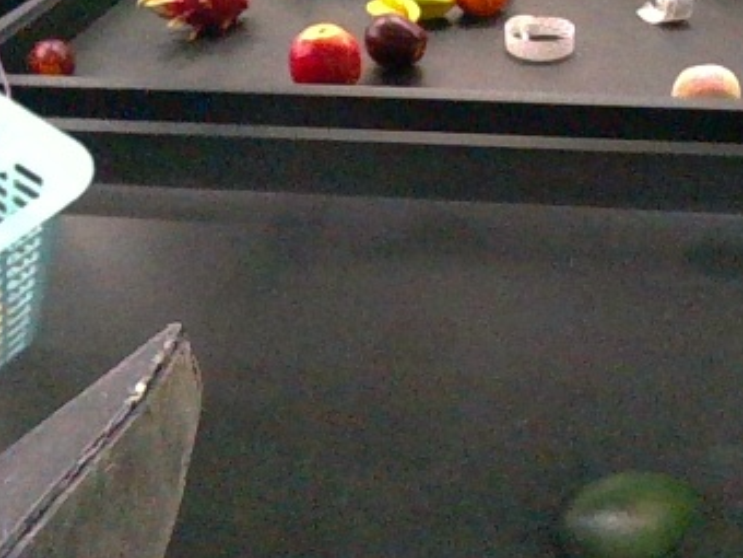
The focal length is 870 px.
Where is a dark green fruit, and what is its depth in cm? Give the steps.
Pixel: (630, 521)
Edges: (574, 495), (673, 550)
Size in the image = √((673 - 574)² + (550 - 495)²) = 113 px
Real size ≈ 6.7 cm
Distance = focal length · real size / size in the image = 870 · 6.7 / 113 = 51.6 cm
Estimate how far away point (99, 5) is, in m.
1.39
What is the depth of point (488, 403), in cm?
66.3
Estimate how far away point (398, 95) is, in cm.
95.1
